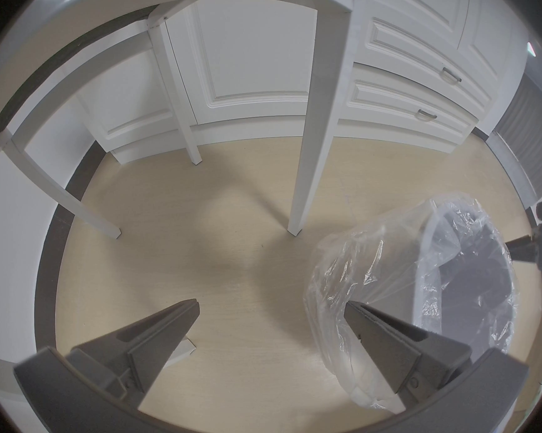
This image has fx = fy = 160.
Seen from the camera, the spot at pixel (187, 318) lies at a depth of 3 in.
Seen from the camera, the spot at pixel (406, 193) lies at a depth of 16 in.
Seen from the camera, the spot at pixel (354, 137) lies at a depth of 21 in.
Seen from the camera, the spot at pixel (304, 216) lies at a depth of 11 in.
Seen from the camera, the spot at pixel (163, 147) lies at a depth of 19 in.
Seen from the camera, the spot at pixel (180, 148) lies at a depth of 20 in.
